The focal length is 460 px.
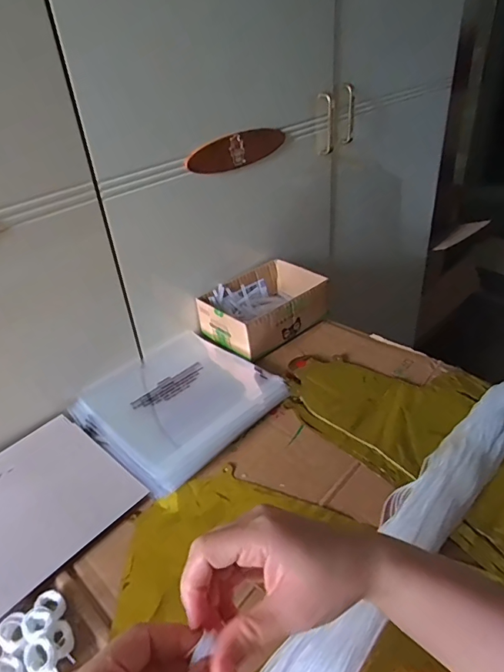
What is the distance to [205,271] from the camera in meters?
0.822

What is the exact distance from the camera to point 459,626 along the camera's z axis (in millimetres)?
293

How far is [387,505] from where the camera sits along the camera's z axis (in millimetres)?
488

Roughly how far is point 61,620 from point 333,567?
290 mm

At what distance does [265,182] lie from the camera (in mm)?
790

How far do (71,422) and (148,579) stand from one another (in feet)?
0.802

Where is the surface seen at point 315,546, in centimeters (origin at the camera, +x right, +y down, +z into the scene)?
(3.6, 11.7, 26.3)

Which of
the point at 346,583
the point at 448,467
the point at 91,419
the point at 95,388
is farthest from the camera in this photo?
the point at 95,388

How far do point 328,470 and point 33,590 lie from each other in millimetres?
311

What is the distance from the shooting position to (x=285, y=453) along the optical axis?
549 millimetres

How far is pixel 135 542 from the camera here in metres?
0.475

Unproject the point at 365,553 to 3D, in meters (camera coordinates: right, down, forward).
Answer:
(0.067, 0.125, 0.272)

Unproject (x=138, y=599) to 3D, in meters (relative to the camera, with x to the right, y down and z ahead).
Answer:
(-0.102, 0.236, 0.432)

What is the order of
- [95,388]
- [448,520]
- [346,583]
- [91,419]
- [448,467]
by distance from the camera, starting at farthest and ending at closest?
[95,388] → [91,419] → [448,467] → [448,520] → [346,583]

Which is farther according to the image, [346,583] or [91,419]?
[91,419]

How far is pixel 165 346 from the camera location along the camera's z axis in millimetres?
728

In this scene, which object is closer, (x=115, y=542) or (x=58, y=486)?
(x=115, y=542)

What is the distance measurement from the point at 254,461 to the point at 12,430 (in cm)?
33.4

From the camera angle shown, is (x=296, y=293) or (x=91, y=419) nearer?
(x=91, y=419)

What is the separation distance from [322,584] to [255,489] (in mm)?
262

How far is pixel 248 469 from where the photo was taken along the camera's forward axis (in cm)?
53.6

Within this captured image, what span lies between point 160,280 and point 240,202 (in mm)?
197

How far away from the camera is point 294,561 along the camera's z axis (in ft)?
0.837
